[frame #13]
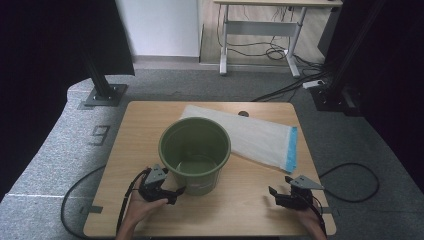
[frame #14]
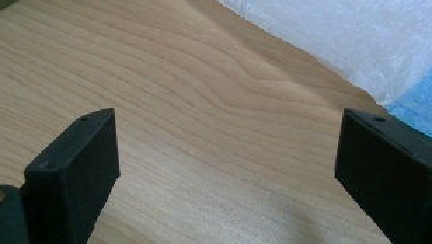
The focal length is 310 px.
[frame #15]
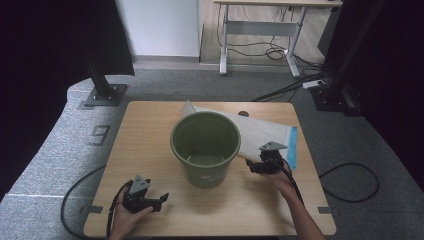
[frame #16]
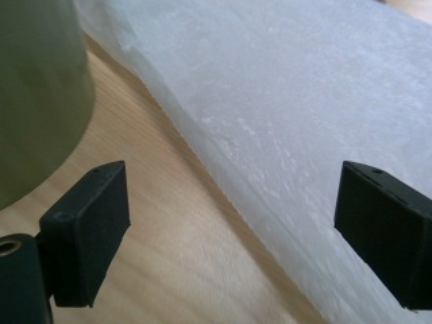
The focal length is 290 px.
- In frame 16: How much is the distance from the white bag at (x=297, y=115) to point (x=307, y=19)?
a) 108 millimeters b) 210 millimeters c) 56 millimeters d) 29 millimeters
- a
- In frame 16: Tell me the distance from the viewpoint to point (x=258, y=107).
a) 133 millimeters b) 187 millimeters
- b
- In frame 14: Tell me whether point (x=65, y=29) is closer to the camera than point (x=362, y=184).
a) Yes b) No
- b
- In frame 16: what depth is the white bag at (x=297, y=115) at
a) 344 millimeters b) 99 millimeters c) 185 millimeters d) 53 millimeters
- c
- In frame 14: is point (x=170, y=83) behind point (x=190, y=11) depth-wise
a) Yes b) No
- b
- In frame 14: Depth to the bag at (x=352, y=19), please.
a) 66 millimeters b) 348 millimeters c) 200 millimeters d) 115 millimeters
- c
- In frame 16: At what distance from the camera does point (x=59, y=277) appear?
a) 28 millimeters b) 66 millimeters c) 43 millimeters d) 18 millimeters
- b
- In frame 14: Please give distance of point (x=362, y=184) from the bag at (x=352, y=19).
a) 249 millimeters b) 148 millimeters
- b
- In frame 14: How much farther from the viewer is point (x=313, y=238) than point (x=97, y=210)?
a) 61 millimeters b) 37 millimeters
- b
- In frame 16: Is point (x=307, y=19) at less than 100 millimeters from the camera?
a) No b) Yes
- a
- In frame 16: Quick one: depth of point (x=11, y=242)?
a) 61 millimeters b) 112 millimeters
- a
